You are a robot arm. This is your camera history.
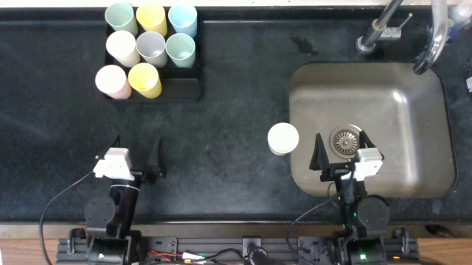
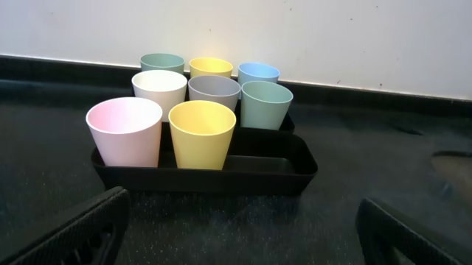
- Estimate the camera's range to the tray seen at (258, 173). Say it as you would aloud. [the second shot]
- Two hundred eighty-one millimetres.
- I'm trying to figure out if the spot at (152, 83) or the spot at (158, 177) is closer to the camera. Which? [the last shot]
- The spot at (158, 177).
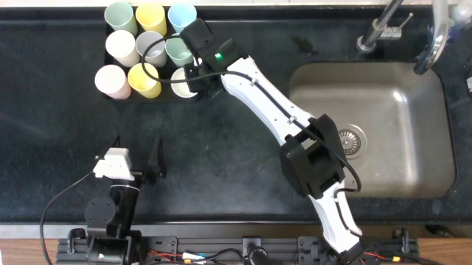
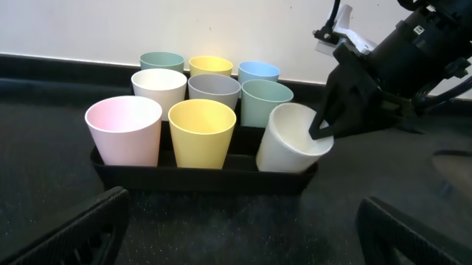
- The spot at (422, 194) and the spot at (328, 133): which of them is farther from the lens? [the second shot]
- The spot at (328, 133).
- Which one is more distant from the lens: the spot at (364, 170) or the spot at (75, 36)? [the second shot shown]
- The spot at (75, 36).
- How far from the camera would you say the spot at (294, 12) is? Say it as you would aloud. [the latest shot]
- Four hundred sixty-eight millimetres.
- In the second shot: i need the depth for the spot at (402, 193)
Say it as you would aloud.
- Three hundred fifty-four millimetres.
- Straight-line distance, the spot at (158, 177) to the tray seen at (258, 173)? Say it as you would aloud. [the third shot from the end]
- One hundred sixteen millimetres.
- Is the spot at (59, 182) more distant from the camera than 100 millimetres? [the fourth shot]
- Yes.
